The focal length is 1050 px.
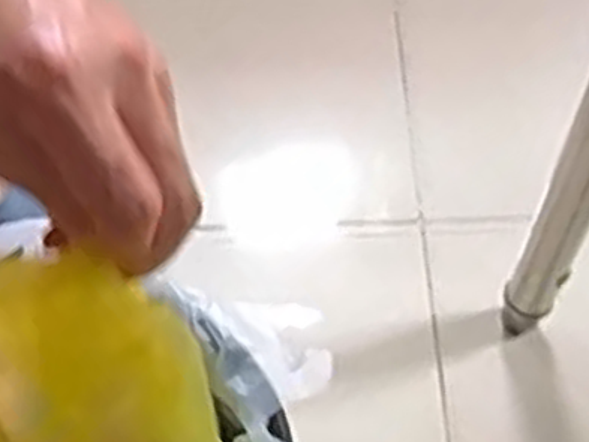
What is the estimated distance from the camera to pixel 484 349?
2.770 ft

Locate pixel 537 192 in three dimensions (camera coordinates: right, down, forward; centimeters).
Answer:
(21.6, -2.3, 95.9)

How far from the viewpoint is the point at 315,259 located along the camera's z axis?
35.86 inches

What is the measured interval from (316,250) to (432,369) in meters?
0.15

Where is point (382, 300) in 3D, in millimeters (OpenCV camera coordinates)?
(73, 67, 875)

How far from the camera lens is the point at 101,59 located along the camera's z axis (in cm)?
32.1

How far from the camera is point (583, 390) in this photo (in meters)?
0.83

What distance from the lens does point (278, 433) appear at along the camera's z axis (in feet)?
1.71

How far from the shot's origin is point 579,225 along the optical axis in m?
0.71

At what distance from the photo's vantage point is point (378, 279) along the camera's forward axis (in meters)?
0.89

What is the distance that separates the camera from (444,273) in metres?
0.87

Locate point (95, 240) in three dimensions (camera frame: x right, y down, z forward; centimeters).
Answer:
(-6.4, 0.7, 33.3)

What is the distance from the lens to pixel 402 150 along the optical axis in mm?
942
